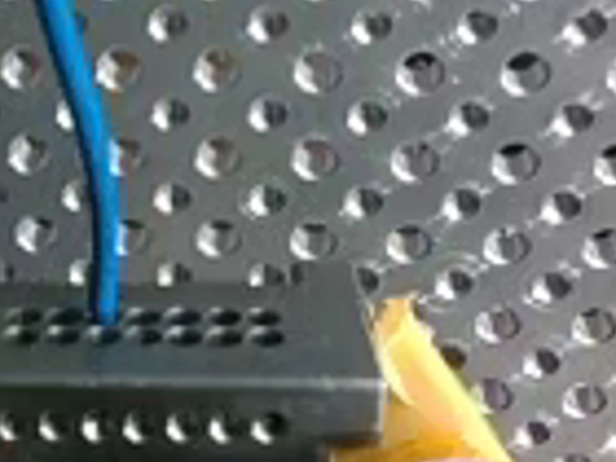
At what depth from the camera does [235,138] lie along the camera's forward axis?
274 mm

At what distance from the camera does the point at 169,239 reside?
287 millimetres

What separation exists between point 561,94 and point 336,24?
0.05 metres

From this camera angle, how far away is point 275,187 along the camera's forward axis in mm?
281

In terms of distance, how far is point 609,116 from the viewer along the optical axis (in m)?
0.27

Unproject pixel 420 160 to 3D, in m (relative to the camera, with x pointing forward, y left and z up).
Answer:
(0.281, -0.023, 0.015)

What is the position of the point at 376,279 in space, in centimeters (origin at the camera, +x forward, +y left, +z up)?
(29.6, -1.5, -1.1)

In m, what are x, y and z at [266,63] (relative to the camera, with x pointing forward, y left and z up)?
(0.266, 0.008, 0.034)

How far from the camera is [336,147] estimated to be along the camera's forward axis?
276 mm

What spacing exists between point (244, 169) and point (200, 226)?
0.02 m

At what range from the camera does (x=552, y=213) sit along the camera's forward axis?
0.941ft

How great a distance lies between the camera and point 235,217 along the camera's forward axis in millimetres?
284

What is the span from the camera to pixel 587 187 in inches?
11.09

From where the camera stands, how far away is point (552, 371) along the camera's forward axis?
12.08 inches
